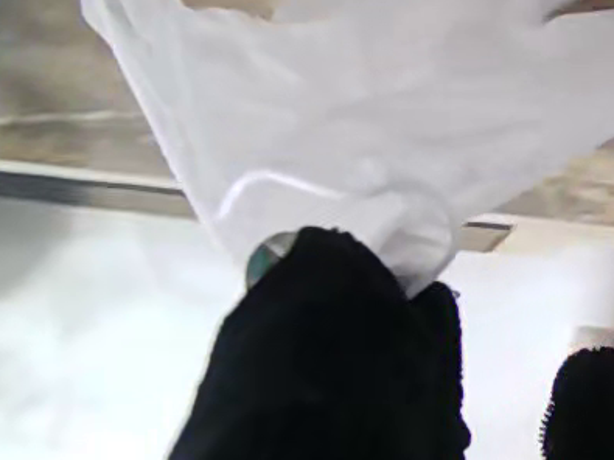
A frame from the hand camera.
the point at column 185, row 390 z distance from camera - 59.8 cm
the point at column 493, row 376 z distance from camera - 51.1 cm
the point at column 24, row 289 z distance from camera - 66.5 cm
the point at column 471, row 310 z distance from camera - 53.2 cm
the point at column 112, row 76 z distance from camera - 42.2 cm
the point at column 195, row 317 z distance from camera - 61.2 cm
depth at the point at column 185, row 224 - 63.7 cm
